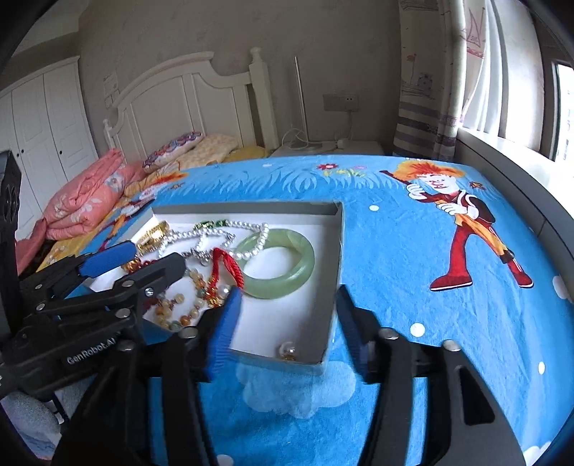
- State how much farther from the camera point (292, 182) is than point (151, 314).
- 7.0 inches
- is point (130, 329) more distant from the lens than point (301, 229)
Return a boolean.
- False
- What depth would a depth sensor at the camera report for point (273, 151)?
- 41.7 inches
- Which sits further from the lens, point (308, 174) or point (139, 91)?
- Point (139, 91)
